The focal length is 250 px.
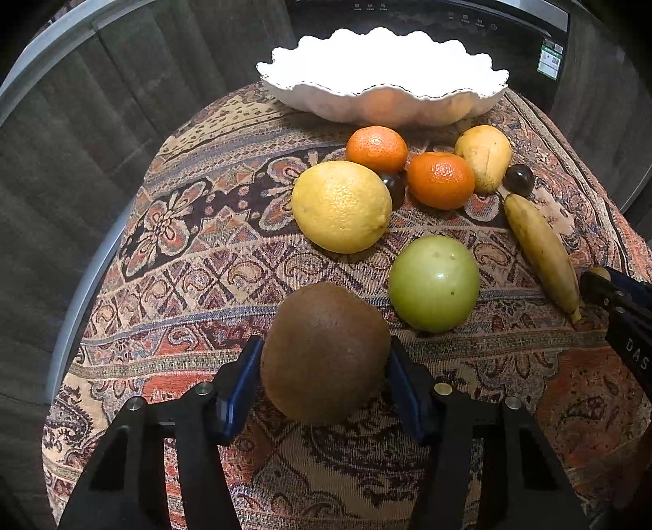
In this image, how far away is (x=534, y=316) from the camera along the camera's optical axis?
0.116 m

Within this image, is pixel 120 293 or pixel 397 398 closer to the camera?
pixel 397 398

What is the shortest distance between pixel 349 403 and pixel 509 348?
10.1cm

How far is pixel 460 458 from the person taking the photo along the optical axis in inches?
1.77

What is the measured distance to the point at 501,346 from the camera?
115mm

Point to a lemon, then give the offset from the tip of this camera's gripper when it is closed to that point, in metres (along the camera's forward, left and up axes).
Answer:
[341, 206], offset (-0.008, -0.010, 0.070)

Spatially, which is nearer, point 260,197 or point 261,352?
point 261,352

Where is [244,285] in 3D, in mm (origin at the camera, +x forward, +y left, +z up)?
(161, 52, -5)

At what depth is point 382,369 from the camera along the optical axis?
0.101 m

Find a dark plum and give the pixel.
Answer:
(518, 180)

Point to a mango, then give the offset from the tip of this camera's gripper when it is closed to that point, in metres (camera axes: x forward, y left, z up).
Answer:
(484, 157), offset (0.016, -0.123, 0.126)

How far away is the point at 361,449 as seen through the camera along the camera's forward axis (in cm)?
10.6

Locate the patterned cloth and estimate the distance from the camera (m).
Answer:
(195, 285), 0.168 m

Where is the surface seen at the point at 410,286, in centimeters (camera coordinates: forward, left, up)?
(10.8, -3.9, -0.4)

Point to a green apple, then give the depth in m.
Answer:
[434, 283], 0.103 m

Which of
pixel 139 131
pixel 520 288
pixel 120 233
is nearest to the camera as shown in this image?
pixel 520 288

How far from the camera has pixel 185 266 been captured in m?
0.175

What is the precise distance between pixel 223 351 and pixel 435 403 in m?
0.123

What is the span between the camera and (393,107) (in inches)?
6.03

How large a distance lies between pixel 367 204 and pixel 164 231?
18.9cm

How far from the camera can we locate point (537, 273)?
0.399ft

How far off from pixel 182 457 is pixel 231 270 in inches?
5.33
